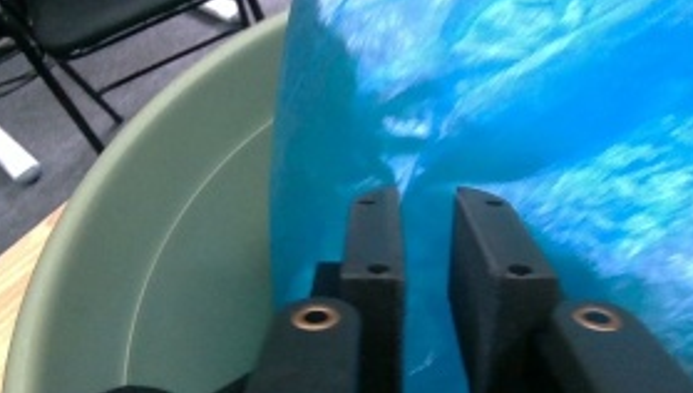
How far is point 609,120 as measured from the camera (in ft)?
0.372

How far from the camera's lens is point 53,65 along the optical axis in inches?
69.01

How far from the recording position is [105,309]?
0.477 ft

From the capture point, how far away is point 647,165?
102 mm

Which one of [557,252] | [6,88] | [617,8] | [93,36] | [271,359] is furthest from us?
[6,88]

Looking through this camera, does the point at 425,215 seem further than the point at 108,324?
No

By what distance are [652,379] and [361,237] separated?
4.5cm

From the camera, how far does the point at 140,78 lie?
1595 mm

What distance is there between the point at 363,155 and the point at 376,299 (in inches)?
2.21

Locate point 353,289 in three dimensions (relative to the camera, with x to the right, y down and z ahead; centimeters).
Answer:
(0.1, 1.3, 7.5)

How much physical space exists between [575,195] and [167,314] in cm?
12.2

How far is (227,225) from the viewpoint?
189mm

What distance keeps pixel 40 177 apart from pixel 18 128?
10.43 inches

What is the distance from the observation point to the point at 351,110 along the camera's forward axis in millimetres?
137

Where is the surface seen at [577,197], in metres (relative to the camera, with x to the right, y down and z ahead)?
(0.046, 0.000, 0.104)

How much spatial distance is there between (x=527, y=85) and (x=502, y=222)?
0.053 metres

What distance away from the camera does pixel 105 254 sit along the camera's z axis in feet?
0.488

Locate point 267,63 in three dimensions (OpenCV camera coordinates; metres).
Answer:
(-0.026, -0.044, 0.183)

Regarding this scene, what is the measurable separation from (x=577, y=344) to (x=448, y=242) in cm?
5.0

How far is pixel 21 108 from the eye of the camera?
1657 millimetres

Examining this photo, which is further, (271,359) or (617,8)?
(617,8)

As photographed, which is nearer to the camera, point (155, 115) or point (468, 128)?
point (468, 128)

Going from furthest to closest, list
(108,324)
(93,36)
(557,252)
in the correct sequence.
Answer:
1. (93,36)
2. (108,324)
3. (557,252)
